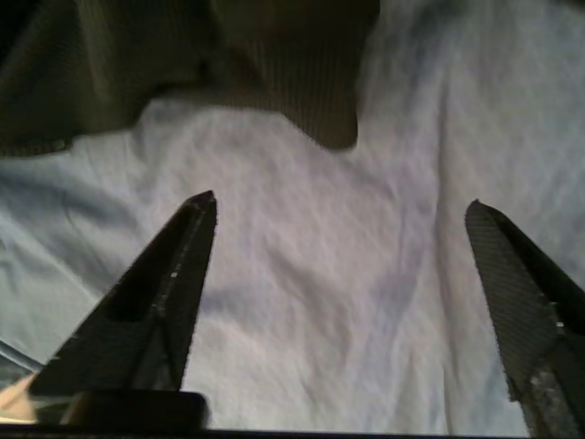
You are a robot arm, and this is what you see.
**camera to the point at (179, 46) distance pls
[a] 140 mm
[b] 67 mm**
a

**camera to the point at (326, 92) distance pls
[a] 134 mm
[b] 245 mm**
a

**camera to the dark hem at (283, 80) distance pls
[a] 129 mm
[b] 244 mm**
a

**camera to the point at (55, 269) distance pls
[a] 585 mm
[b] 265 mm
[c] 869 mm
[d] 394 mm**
b

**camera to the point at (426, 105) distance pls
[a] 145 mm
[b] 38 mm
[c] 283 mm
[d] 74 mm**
a

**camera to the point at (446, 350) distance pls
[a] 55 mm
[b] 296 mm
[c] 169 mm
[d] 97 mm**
c

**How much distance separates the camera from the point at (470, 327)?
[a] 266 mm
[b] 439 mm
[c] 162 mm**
c

